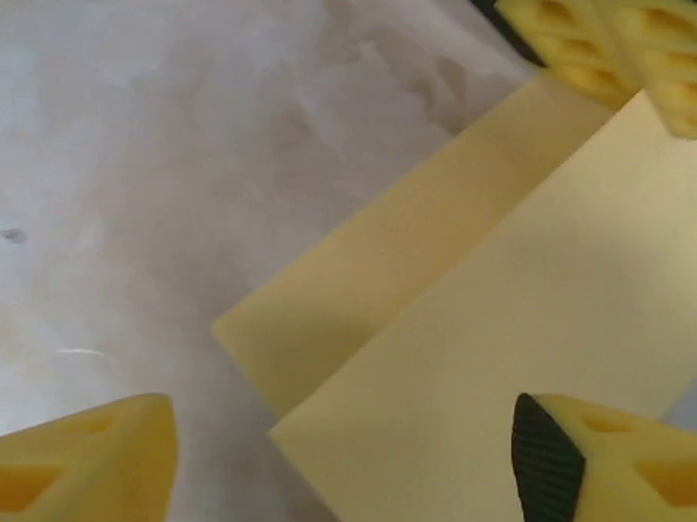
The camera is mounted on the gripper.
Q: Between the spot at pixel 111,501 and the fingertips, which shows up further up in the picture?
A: The fingertips.
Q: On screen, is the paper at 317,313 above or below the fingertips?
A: Above.
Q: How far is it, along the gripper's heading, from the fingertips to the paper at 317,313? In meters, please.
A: 0.054 m forward.
